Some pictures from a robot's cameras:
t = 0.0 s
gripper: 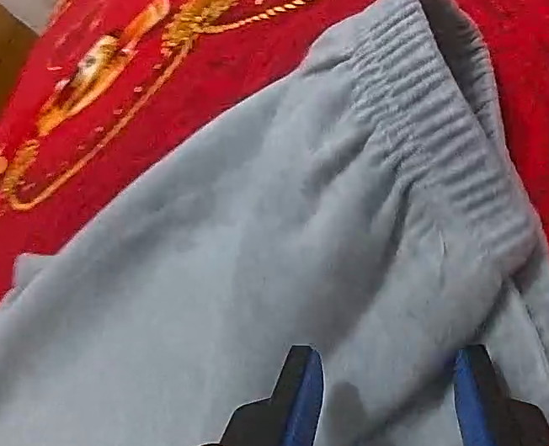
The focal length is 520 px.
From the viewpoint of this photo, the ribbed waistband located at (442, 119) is 0.132 m away.
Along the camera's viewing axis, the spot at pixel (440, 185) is 0.131 m out.
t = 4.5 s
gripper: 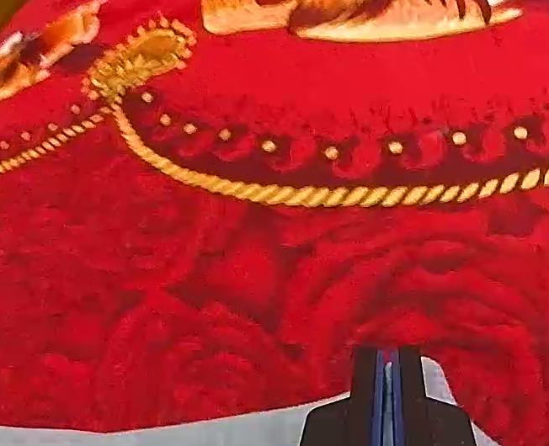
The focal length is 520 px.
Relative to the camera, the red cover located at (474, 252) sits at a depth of 0.151 m.
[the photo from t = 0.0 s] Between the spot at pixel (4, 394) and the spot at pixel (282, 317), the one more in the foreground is the spot at pixel (282, 317).
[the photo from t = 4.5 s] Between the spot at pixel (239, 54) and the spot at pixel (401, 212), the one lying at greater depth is the spot at pixel (239, 54).
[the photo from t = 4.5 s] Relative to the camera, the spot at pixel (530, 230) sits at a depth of 0.147 m.
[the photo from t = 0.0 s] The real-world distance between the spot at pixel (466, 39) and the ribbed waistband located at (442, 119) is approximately 0.041 m.
